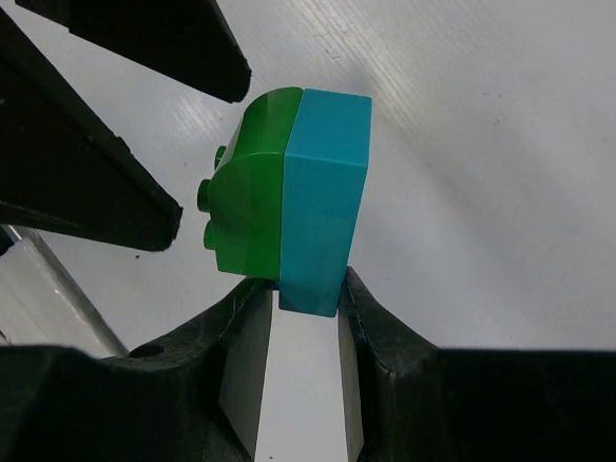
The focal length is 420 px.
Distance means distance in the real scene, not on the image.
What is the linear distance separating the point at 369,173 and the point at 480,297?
13.1cm

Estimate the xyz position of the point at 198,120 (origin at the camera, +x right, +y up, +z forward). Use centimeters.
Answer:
(-9.3, 9.4, 35.4)

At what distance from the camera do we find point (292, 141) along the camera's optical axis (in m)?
0.096

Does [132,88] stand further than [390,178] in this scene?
Yes

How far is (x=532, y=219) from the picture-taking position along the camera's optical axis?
307mm

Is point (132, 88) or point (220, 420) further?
point (132, 88)

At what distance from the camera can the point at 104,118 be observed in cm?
37.3

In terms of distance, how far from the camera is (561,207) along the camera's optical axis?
0.301 metres

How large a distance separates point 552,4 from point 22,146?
342mm

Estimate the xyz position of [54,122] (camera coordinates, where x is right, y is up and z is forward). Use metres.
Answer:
(-0.042, 0.018, 0.069)

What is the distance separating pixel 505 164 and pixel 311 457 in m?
0.299

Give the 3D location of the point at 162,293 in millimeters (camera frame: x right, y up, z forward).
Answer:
(-132, -57, 383)

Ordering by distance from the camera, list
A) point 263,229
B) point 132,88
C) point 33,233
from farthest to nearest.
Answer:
point 33,233, point 132,88, point 263,229

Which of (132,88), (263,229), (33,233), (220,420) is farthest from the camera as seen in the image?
(33,233)

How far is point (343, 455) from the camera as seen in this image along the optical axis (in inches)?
14.36

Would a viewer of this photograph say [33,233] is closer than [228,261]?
No

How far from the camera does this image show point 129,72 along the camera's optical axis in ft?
1.186

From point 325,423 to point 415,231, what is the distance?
0.186m

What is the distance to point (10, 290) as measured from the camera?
1.358 ft

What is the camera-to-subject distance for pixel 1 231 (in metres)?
0.405

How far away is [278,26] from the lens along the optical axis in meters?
0.329

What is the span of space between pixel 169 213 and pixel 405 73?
27.4 cm

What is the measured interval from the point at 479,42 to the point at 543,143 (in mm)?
89
